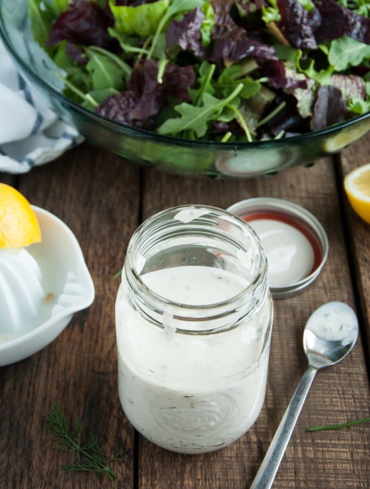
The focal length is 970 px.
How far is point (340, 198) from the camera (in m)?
0.669
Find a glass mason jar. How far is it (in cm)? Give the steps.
Location: (193, 328)
Edges: (190, 452), (197, 205)
Size in the image = sqrt((197 - 190)^2 + (452 - 205)^2) = 247 px
Actual size ≈ 12.8 cm
Distance from the camera = focal length * actual size / size in the image = 970 * 12.8 / 247 = 50.3 cm
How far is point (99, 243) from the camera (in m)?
0.634
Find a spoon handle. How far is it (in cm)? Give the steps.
Location: (283, 433)
Edges: (259, 488), (312, 366)
Size in the image = sqrt((312 - 259)^2 + (488 - 366)^2) = 133 px
Actual size ≈ 7.4 cm
Distance from the camera = focal length * actual size / size in the image = 970 * 7.4 / 133 = 54.0 cm
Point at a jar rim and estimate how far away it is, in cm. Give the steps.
Location: (198, 214)
Edges: (126, 253), (266, 267)
Size in the image = sqrt((266 - 126)^2 + (267 - 253)^2) = 141 px
Actual size ≈ 6.9 cm
Distance from the camera = focal length * actual size / size in the image = 970 * 6.9 / 141 = 47.5 cm
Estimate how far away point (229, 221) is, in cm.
50.5
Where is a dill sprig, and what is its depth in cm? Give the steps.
Location: (76, 446)
Edges: (48, 414), (115, 486)
Size in the image = sqrt((115 - 48)^2 + (486 - 414)^2) = 98 px
Actual size ≈ 5.5 cm
Distance from the camera = focal length * actual size / size in the image = 970 * 5.5 / 98 = 54.4 cm
